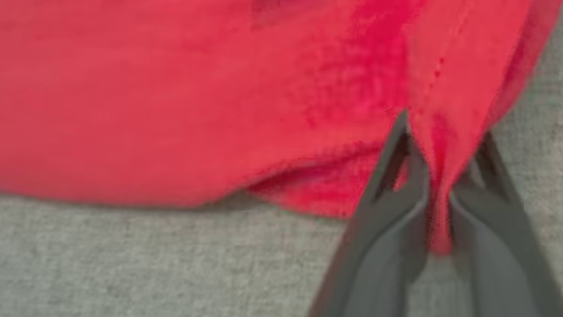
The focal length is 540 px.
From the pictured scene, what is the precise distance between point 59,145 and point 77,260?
0.031m

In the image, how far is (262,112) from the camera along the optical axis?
0.419ft

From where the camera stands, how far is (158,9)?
6.20 inches

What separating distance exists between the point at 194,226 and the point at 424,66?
0.063m

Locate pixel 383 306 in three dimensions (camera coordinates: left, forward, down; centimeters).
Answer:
(-1.3, 6.7, 1.8)

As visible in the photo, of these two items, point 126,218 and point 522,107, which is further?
point 126,218

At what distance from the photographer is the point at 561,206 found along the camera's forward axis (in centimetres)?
9.1

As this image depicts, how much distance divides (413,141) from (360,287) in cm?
3.3

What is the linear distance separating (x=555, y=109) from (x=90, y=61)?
124 mm

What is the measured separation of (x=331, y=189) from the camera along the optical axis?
0.114m

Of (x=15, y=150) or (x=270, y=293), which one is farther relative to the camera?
(x=15, y=150)

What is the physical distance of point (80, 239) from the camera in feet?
0.477

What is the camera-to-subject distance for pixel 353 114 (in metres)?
0.116

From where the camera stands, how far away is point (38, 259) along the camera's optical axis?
0.150 metres

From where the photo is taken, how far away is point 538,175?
0.312 feet

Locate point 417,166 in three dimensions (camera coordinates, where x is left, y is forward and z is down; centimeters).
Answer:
(-2.2, 8.7, 0.2)

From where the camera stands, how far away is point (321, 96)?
0.397 feet

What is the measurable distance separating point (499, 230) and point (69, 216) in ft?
0.372

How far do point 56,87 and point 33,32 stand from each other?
28mm

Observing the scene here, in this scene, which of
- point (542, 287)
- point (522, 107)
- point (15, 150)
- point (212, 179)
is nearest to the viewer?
point (542, 287)

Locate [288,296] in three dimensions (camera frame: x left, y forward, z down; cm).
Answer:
(-0.2, 11.3, 2.7)

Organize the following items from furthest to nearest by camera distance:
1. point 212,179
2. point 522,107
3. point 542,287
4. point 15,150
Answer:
point 15,150 > point 212,179 > point 522,107 > point 542,287
